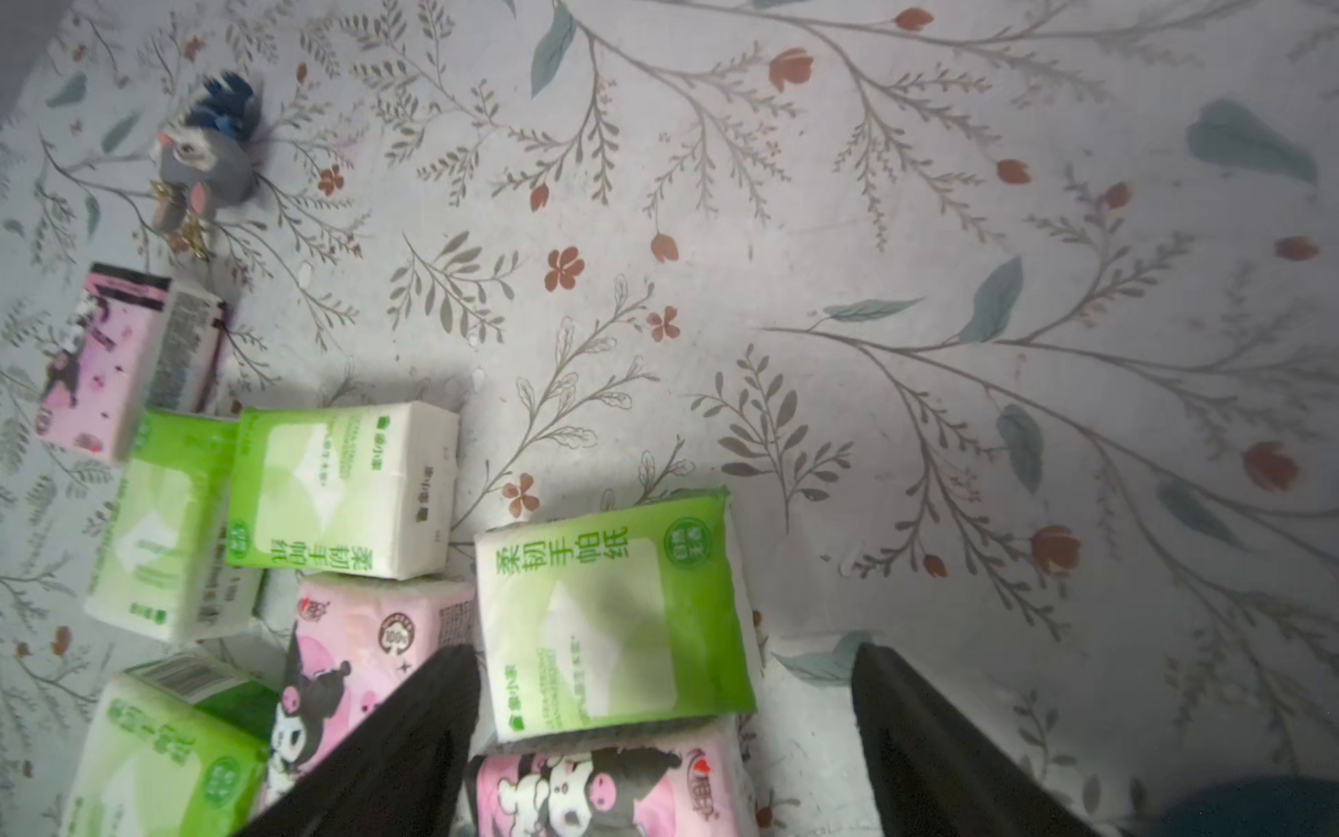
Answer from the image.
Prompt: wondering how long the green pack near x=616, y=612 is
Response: ~74 mm.

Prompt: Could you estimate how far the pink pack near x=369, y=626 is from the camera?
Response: ~140 mm.

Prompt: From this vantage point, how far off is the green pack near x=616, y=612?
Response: ~125 mm.

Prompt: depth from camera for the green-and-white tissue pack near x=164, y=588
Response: ~163 mm.

